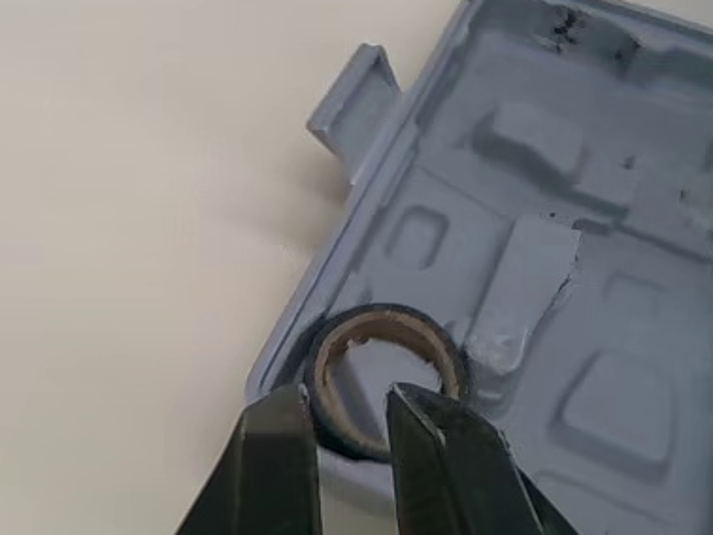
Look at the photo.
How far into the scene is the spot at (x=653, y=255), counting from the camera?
About 0.227 metres
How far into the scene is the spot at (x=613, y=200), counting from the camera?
About 0.226 metres
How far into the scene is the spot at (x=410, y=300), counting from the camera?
About 0.202 metres
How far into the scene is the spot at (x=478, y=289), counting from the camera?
About 0.205 metres
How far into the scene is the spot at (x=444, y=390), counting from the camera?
About 0.182 metres
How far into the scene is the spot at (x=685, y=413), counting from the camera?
About 0.196 metres
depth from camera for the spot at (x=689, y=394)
About 0.200 metres
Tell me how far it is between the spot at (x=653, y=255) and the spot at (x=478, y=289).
About 0.059 metres
